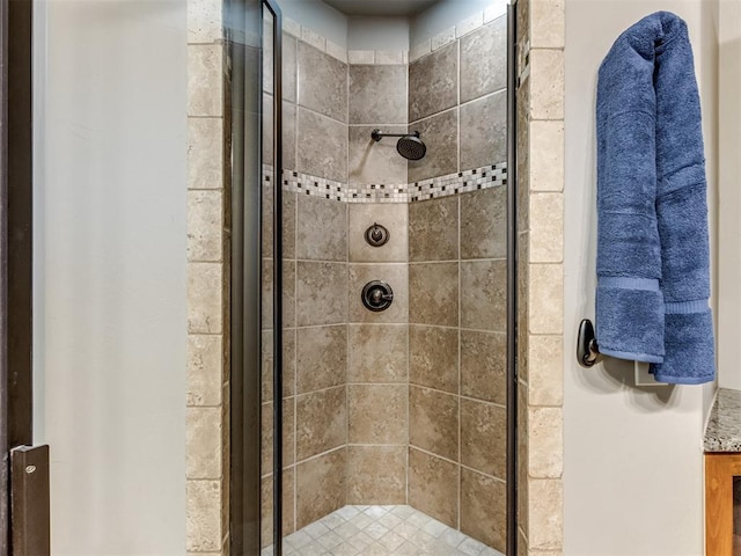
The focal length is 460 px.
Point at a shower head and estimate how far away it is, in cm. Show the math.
Pixel: (404, 144)
Endpoints: (373, 132), (426, 151)
Size in pixels = √((426 - 373)² + (151 - 132)²) = 56 px
True size ≈ 26.1 cm
Distance from the camera = focal length × true size / size in pixels = 460 × 26.1 / 56 = 214.4 cm
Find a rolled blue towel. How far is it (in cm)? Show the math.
Pixel: (652, 206)
Endpoints: (645, 19), (659, 380)
Size in pixels = √((659 - 645)² + (380 - 19)²) = 361 px
True size ≈ 91.0 cm
Distance from the camera = focal length × true size / size in pixels = 460 × 91.0 / 361 = 116.0 cm
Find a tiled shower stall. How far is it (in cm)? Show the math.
Pixel: (434, 266)
Endpoints: (393, 503), (397, 53)
Size in pixels = √((397 - 393)² + (503 - 53)²) = 450 px
True size ≈ 204.8 cm
Distance from the camera = focal length × true size / size in pixels = 460 × 204.8 / 450 = 209.4 cm
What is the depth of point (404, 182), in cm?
219.8
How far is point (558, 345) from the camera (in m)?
1.25
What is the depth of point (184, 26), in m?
1.24
